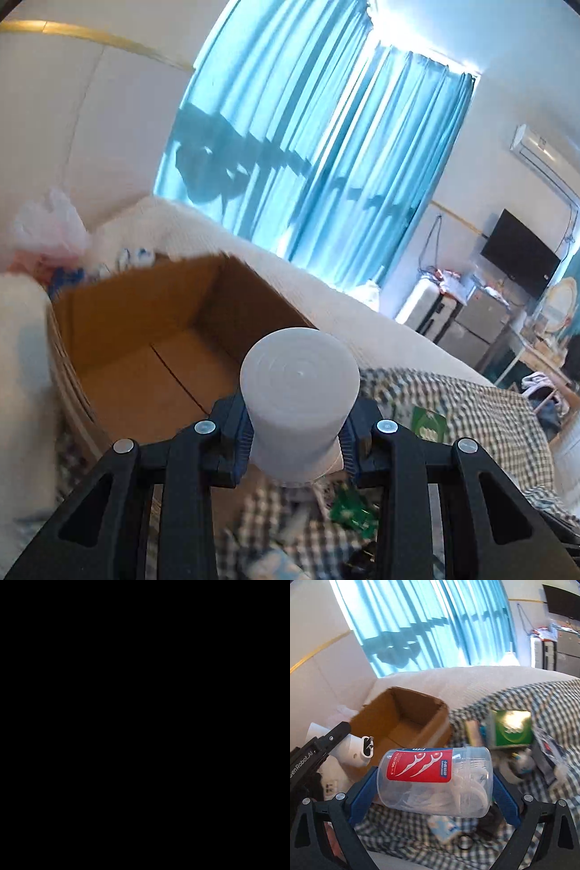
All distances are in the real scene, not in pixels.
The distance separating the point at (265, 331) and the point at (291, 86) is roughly 1257 millimeters.
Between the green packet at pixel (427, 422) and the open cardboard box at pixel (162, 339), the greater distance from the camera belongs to the open cardboard box.
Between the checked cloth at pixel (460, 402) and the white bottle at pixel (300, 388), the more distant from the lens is the checked cloth.
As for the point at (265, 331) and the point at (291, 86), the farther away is the point at (291, 86).
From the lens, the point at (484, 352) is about 1621 millimeters away.
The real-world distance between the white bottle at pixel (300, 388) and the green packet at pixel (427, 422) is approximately 321 millimeters.
